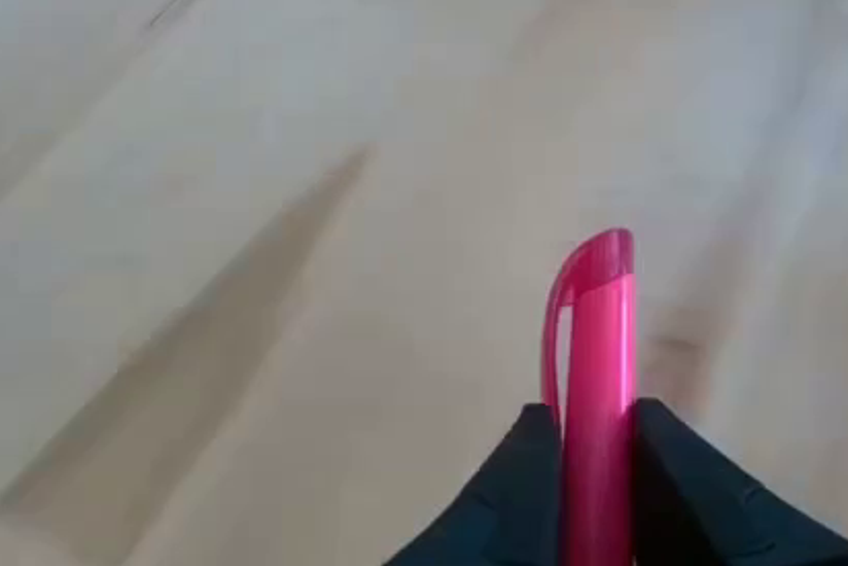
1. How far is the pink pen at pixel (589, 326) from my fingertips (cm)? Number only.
1.8
